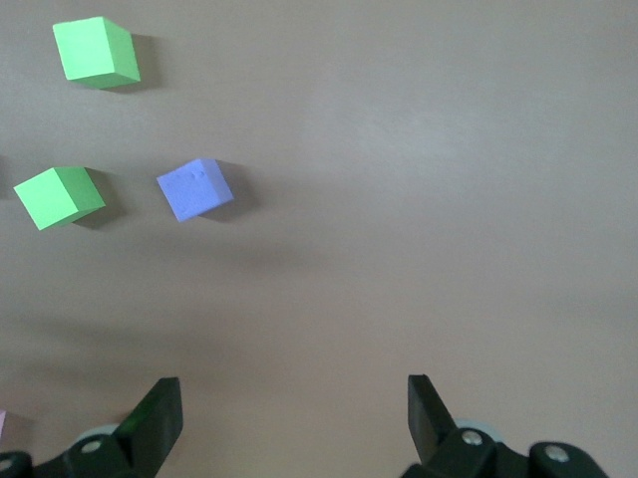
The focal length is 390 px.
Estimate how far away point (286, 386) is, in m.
0.59
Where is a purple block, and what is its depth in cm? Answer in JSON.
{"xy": [194, 188], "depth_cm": 46.4}
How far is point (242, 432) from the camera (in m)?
0.61
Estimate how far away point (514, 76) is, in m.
0.47
